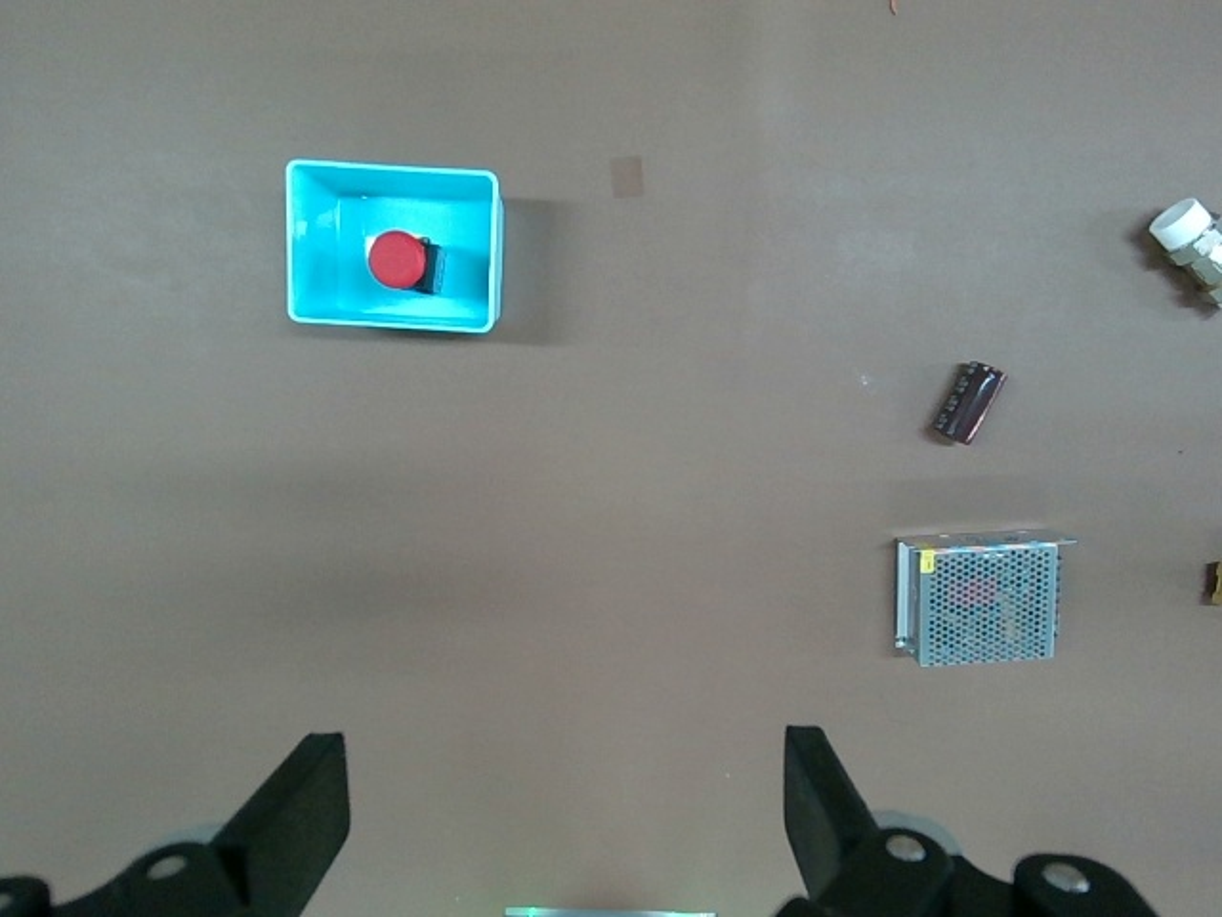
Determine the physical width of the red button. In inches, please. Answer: 1.4
